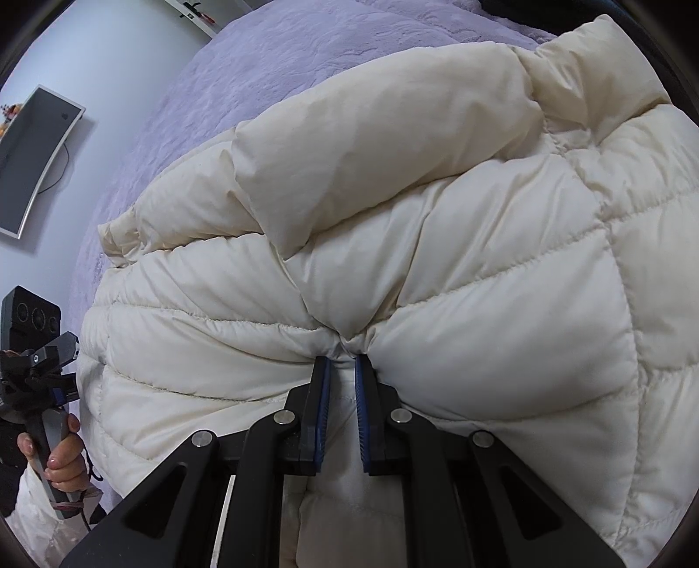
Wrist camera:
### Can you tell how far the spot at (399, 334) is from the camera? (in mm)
90 millimetres.

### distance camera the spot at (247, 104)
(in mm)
215 millimetres.

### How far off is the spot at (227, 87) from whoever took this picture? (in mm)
278 millimetres.

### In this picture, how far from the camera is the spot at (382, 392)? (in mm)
90 millimetres.

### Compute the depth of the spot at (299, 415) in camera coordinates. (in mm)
81 millimetres.

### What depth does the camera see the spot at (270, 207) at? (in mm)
96 millimetres.

